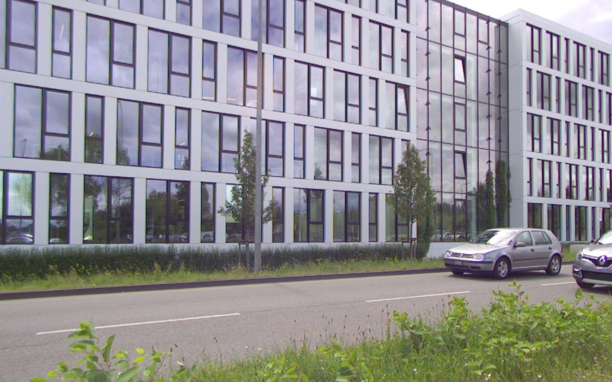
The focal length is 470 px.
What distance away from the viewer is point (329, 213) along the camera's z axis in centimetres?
2778

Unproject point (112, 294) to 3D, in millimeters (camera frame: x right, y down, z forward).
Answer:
(-3914, 2008, 9334)

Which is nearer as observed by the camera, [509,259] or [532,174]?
[509,259]

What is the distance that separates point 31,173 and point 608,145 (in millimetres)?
47907

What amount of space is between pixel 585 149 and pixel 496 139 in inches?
390

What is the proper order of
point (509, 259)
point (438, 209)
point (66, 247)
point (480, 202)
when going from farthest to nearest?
point (480, 202), point (438, 209), point (66, 247), point (509, 259)

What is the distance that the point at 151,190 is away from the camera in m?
28.3

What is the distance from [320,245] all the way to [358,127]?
788 centimetres

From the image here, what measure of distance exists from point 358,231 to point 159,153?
12.7m

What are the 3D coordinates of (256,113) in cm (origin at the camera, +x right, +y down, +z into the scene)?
(-141, -212, 1353)

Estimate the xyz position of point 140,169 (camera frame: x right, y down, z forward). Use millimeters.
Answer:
(-7797, -959, 22207)

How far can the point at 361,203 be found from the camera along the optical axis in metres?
29.1

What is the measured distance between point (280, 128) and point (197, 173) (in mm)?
5530

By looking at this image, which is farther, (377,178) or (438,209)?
(438,209)

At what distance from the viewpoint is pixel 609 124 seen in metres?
45.6

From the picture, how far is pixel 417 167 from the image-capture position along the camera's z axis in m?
24.9

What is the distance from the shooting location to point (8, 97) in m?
19.6

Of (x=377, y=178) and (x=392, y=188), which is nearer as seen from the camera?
(x=392, y=188)

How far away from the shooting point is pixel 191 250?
2224 cm

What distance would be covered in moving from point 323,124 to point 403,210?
6938 mm

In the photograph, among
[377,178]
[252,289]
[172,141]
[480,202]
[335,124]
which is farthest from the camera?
[480,202]

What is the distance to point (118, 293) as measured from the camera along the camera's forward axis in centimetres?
948

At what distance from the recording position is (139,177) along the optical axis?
72.7 feet
